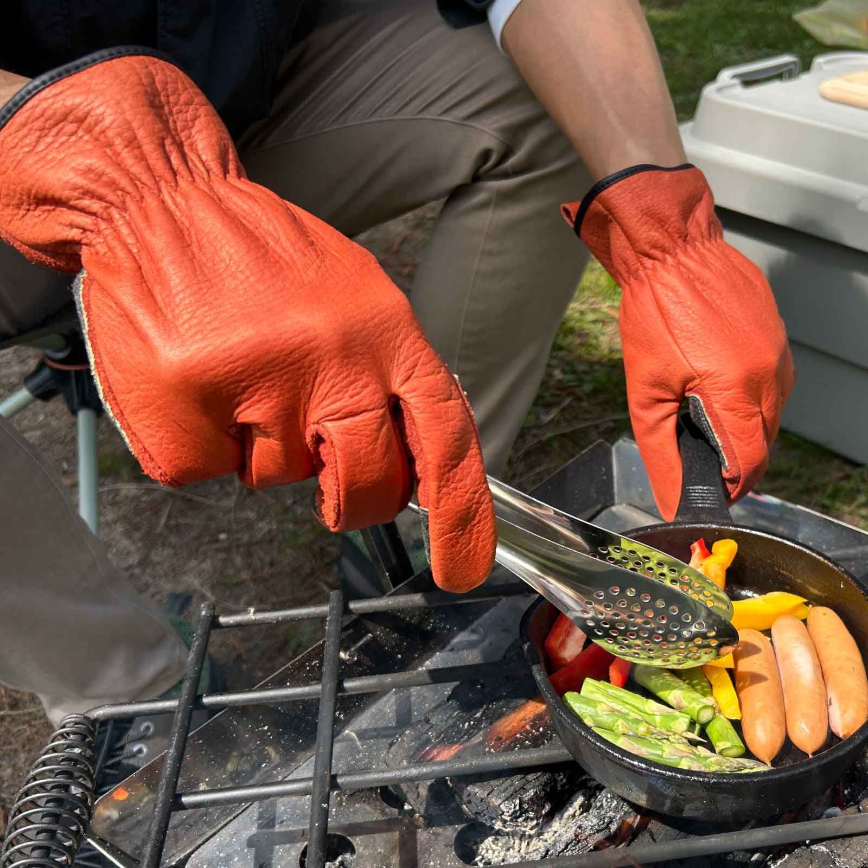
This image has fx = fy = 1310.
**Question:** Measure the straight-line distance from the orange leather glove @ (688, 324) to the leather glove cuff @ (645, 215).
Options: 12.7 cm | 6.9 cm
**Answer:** 6.9 cm

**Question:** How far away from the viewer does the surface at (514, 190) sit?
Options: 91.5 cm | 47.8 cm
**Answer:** 91.5 cm

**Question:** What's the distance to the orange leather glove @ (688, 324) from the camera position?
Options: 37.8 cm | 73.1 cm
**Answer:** 73.1 cm

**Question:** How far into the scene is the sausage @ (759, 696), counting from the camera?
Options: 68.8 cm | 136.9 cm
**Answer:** 68.8 cm

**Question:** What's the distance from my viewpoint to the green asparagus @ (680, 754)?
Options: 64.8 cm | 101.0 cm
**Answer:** 64.8 cm

